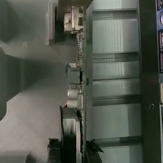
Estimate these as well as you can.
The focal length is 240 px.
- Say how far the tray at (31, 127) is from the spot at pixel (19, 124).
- 0.5 inches.
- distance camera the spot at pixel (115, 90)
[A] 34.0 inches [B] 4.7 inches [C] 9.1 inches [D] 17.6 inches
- C
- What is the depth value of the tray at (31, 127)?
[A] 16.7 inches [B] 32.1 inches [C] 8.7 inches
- C
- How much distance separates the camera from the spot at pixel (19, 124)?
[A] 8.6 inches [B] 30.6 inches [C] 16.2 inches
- A
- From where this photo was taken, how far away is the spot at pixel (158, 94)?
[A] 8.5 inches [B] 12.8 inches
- A
